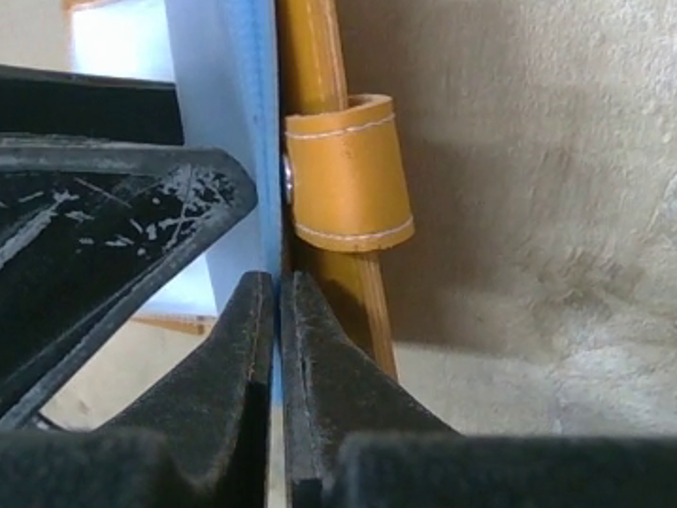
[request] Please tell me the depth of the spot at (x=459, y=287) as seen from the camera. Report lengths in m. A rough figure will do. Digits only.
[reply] 0.17
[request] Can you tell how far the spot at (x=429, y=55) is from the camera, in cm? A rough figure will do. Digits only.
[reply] 16
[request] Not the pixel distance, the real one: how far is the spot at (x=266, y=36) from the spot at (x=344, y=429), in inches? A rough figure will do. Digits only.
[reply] 3
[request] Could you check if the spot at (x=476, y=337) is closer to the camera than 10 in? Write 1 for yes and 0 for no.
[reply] 1
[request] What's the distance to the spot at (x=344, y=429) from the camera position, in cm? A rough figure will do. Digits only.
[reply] 8
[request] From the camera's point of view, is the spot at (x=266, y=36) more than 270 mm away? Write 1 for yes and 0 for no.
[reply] 0
